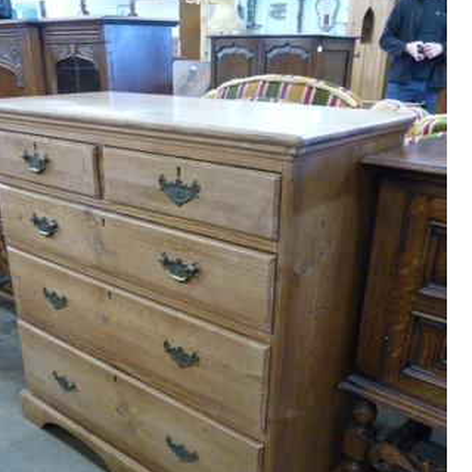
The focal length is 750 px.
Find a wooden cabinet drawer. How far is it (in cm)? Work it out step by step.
Pixel: (146, 255)
Endpoints: (2, 208), (270, 297)
Size in pixels = sqrt((270 - 2)**2 + (297 - 208)**2) = 282 px
Real size ~ 69.5 cm
Distance = focal length * real size / size in pixels = 750 * 69.5 / 282 = 184.8 cm
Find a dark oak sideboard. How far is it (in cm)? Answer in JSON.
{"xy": [401, 331], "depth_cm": 179.6}
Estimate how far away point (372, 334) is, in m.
1.86
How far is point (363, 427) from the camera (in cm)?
202.3
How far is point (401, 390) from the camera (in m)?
1.84
